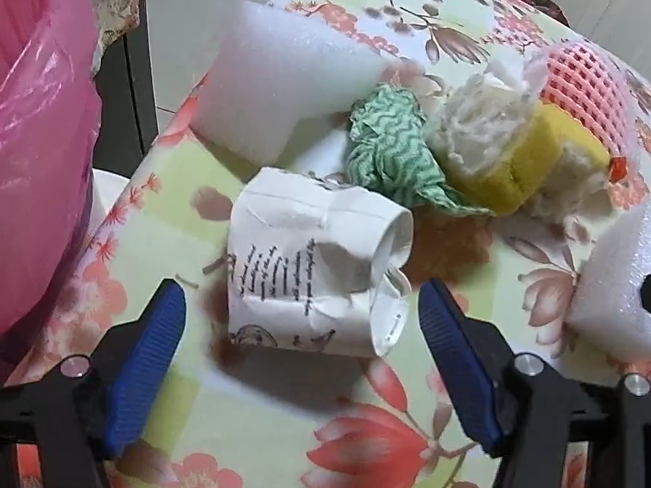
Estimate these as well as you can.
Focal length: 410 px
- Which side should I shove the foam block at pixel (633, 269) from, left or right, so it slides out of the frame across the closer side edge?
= left
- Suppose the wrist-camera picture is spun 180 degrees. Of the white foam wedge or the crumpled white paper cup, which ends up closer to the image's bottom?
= the white foam wedge
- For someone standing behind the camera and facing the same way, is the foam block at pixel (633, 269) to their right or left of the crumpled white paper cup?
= right
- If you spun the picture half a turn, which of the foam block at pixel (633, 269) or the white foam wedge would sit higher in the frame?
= the foam block
